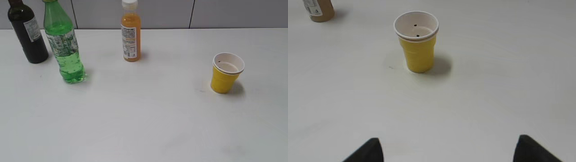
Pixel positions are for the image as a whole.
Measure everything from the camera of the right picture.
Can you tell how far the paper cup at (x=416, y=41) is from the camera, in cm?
38.1 centimetres
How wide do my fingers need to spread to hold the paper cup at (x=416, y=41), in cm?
5.8 centimetres
